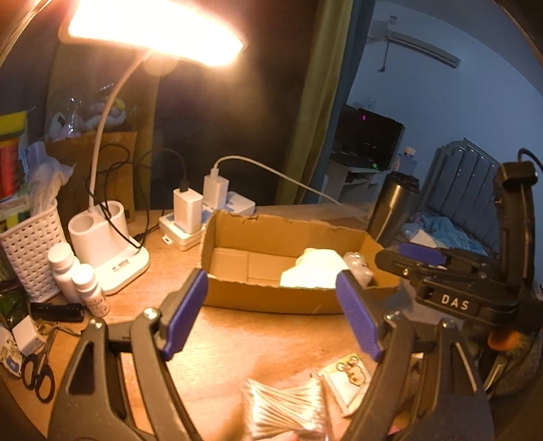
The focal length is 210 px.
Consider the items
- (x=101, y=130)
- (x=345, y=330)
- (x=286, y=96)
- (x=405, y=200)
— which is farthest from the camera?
(x=286, y=96)

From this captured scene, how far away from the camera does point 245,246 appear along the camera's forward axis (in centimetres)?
32.3

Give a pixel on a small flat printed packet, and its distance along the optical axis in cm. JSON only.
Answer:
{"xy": [350, 373], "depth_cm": 15.9}

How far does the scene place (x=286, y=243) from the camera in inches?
12.88

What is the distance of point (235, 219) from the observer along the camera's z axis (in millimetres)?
300

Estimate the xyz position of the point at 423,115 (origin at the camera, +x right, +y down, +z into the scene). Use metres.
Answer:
(1.476, -0.995, 1.406)

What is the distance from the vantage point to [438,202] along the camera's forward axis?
1.549m

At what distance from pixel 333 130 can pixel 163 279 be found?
104.4 centimetres

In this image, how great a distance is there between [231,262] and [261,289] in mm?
108

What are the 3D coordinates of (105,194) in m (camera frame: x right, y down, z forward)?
(-0.236, -0.036, 0.227)

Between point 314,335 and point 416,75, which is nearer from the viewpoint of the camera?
point 314,335

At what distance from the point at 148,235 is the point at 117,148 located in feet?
0.504

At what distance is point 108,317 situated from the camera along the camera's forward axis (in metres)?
0.167

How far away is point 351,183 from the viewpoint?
1.243 metres

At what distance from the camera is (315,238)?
1.074 ft

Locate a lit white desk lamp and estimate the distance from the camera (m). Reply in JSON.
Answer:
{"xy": [105, 237], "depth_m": 0.206}

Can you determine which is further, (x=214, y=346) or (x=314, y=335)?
(x=314, y=335)

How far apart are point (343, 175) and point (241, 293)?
1114mm

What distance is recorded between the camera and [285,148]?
0.976 metres
